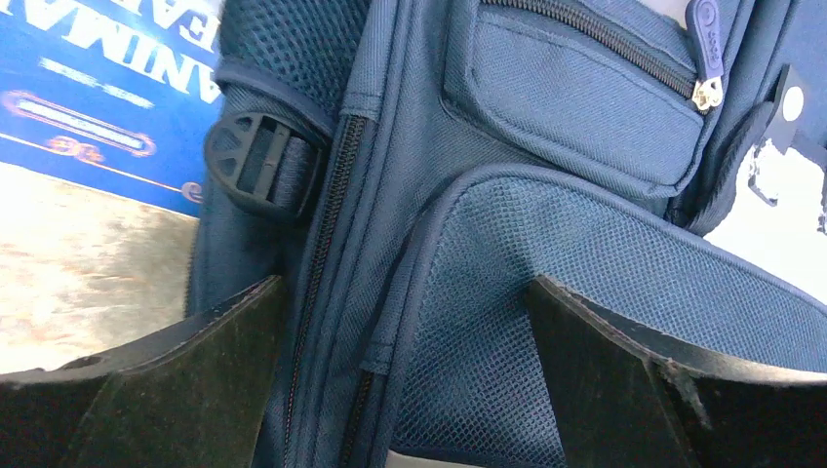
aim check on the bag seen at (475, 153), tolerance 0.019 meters no
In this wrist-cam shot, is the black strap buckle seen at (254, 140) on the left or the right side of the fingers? left
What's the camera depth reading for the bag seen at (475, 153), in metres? 0.136 meters
